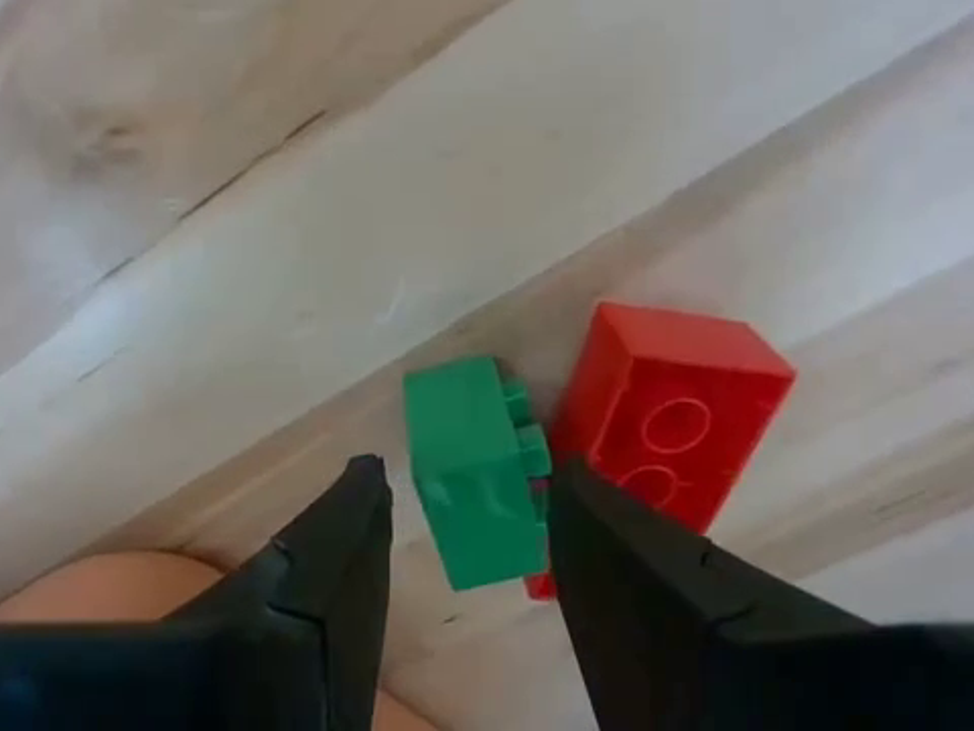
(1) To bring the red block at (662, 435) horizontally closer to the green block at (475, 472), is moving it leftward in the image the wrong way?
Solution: no
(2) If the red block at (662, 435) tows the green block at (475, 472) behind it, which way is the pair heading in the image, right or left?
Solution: right
